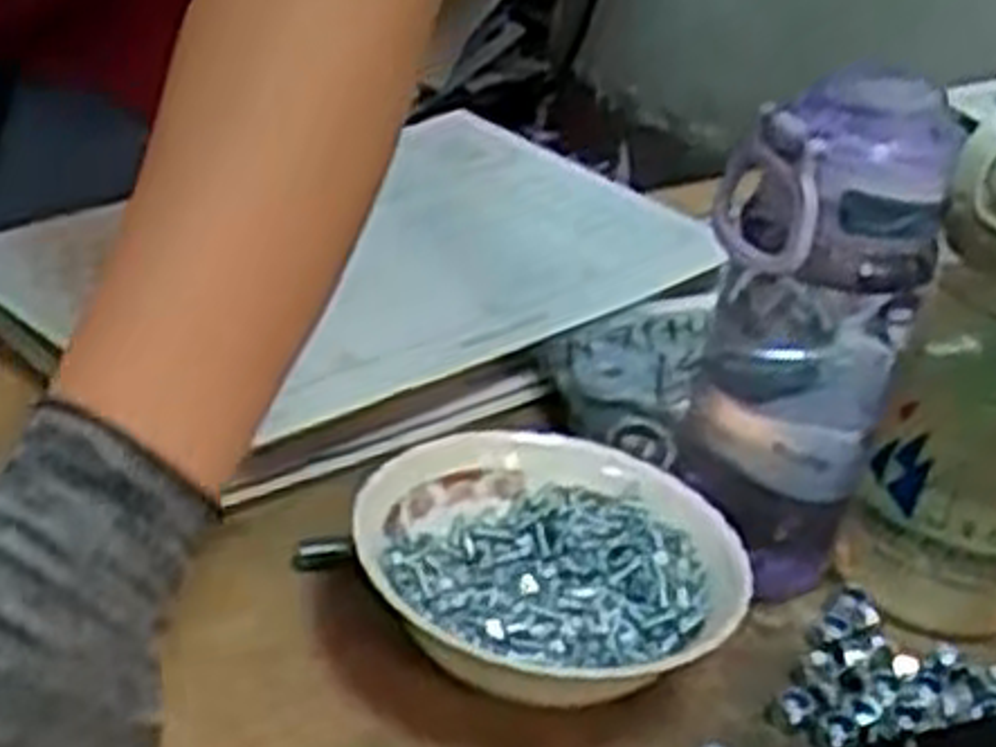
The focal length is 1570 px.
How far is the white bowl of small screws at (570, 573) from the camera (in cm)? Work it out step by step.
Opposite edges: (358, 563), (750, 563)
Real size ≈ 15.2 cm
Apparent size = 750 - 358 = 392 px
Depth = focal length · real size / apparent size = 1570 · 15.2 / 392 = 60.9 cm
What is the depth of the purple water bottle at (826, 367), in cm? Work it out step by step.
Opposite edges: (870, 72), (759, 601)
Real size ≈ 21.4 cm
Apparent size = √((870 - 759)² + (601 - 72)²) = 541 px
Depth = focal length · real size / apparent size = 1570 · 21.4 / 541 = 62.1 cm
